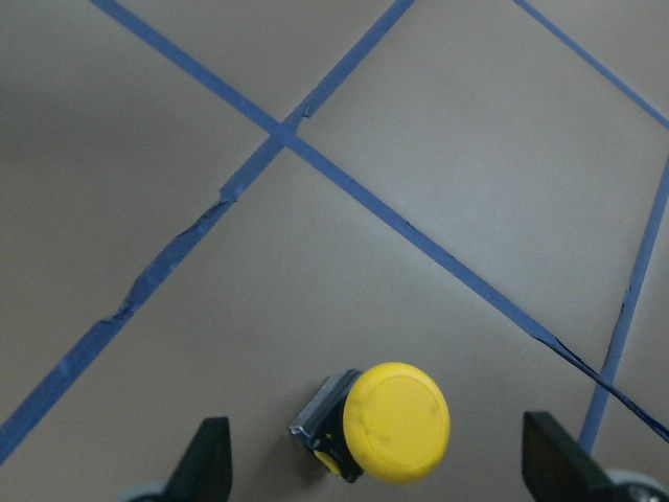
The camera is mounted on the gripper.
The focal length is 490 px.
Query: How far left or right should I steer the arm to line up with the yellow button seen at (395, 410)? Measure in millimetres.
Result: Right by 8 millimeters.
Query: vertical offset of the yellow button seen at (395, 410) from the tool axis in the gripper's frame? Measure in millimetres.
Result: Up by 6 millimeters.
